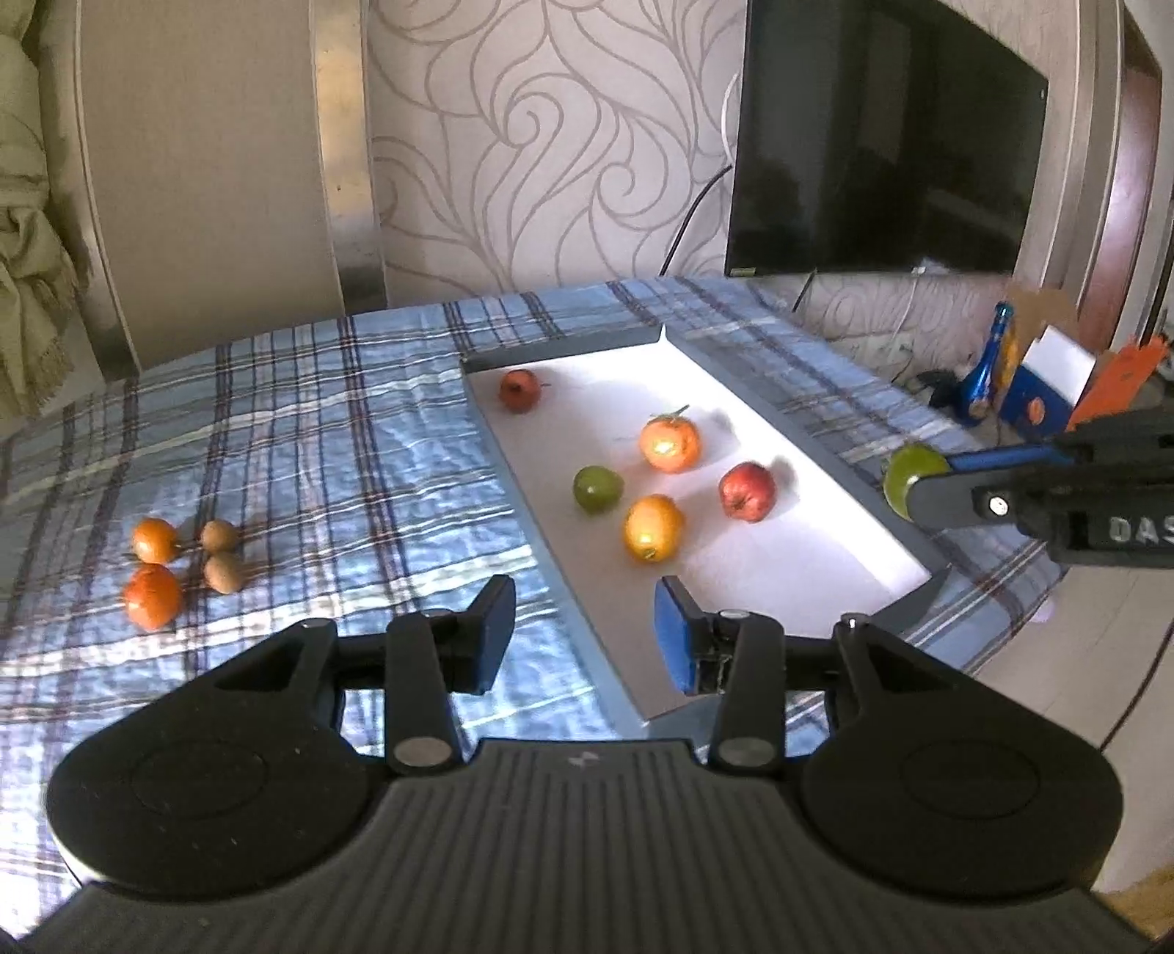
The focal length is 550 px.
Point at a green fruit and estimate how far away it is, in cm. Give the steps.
Pixel: (596, 485)
Opposite edges: (579, 470), (614, 505)
Span in pixels = sqrt((614 - 579)^2 + (505 - 470)^2) = 49 px
Real span: about 2.8 cm
Distance from the camera = focal length * real span / span in pixels = 550 * 2.8 / 49 = 31.4 cm
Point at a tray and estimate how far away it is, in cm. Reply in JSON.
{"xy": [829, 551], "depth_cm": 28.9}
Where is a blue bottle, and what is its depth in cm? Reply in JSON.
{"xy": [976, 392], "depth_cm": 105.8}
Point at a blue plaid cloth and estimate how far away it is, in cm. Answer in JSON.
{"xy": [332, 439], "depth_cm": 38.5}
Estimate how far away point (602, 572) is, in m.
0.28
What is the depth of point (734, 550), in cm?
29.2
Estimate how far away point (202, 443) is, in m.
0.38
